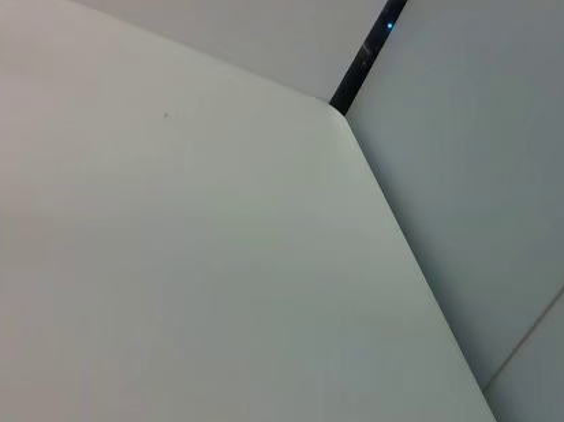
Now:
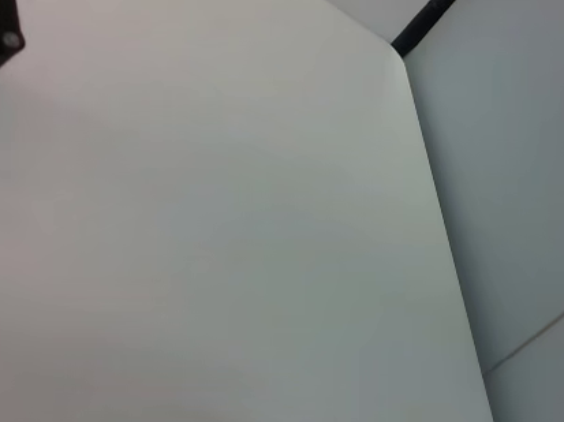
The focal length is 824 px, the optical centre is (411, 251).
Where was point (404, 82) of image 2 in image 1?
[349, 136]
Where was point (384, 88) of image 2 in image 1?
[331, 144]
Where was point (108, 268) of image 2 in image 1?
[102, 353]
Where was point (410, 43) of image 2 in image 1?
[347, 99]
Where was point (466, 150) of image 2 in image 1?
[420, 185]
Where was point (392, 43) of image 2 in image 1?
[330, 102]
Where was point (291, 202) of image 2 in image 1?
[264, 263]
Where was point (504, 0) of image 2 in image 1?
[425, 40]
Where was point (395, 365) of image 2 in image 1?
[395, 394]
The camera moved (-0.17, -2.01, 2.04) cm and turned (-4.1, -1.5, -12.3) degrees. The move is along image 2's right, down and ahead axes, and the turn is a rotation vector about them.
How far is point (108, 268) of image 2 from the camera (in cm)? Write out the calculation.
Match in image 1: (102, 353)
Lens distortion: small
Without the rotation = (102, 353) rotated by (4.1, 1.5, 12.3) degrees = (119, 228)
Disparity in y = 228 - 268 = -40 px
Pixels from centre = 228 - 251 = -23 px
Depth = (focal length * move down - pixels from centre * move ahead) / disparity = (824 * (-2.01) - (-23) * 2.04) / (-40) = (-1656.24 - (-46.92)) / (-40) = -1609.32 / (-40) = 40.2 cm
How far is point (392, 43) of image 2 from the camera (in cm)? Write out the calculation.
Match in image 1: (330, 102)
Lens distortion: small
Without the rotation = (330, 102) rotated by (4.1, 1.5, 12.3) degrees = (391, 29)
Disparity in y = 29 - 43 = -14 px
Pixels from centre = 29 - 251 = -222 px
Depth = (focal length * move down - pixels from centre * move ahead) / disparity = (824 * (-2.01) - (-222) * 2.04) / (-14) = (-1656.24 - (-452.88)) / (-14) = -1203.36 / (-14) = 86.0 cm
